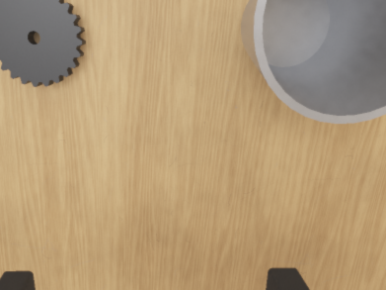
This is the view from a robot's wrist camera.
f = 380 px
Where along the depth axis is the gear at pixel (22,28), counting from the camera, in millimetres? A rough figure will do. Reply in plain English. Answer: It's 203 mm away.
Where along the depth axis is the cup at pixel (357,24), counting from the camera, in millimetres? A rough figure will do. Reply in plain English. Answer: It's 196 mm away.
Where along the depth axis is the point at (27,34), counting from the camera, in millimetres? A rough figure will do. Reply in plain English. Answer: It's 204 mm away.
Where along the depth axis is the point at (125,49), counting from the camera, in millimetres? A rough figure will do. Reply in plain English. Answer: It's 220 mm away.
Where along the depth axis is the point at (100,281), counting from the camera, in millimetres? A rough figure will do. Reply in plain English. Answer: It's 261 mm away.
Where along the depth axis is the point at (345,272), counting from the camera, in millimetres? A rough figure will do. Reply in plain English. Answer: It's 270 mm away.
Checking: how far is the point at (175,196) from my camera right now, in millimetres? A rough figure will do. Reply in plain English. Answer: The camera is 247 mm from the point at (175,196).
